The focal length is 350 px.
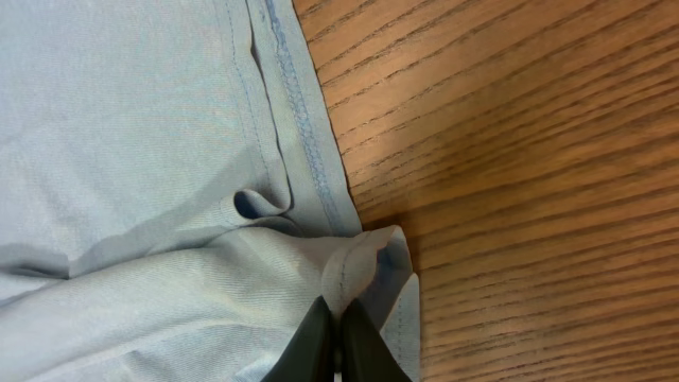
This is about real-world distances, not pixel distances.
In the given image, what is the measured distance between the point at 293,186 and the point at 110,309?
0.126 metres

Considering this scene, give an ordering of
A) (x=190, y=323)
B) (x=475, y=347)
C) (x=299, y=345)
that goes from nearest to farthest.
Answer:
(x=299, y=345) → (x=475, y=347) → (x=190, y=323)

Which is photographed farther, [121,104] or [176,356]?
[176,356]

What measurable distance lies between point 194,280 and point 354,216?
0.278 feet

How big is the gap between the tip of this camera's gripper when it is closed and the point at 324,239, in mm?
65

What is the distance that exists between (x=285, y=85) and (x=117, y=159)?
0.328 feet

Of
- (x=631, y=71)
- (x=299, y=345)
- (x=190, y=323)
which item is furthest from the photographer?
(x=190, y=323)

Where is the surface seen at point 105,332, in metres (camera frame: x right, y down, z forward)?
(-0.131, 0.081, 0.194)

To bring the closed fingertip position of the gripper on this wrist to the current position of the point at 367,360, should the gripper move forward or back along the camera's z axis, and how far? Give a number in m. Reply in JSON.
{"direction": "back", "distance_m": 0.035}

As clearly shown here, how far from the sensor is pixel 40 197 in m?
0.194

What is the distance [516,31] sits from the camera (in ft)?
0.424

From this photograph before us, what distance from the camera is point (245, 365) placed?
0.183 m

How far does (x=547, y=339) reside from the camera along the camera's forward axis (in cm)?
14.9

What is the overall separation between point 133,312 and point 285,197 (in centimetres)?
10.9

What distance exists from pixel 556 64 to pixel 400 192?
7.7 centimetres

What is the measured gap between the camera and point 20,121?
186 millimetres

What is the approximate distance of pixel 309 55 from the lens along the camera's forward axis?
148 millimetres

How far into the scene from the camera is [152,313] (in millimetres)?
182

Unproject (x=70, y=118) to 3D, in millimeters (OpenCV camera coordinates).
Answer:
(-140, -37, 179)

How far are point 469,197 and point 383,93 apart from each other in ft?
0.186

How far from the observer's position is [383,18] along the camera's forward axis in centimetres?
13.9

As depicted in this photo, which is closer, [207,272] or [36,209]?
[207,272]

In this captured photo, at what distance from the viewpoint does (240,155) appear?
164mm

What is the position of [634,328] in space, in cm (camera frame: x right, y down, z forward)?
(12.3, 5.7, 14.0)

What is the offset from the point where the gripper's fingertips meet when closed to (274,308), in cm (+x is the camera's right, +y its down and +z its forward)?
(-2.8, 2.0, 6.3)

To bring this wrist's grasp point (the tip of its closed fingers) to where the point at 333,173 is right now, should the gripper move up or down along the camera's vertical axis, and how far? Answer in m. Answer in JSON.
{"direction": "up", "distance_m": 0.042}

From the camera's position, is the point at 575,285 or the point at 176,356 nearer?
the point at 575,285
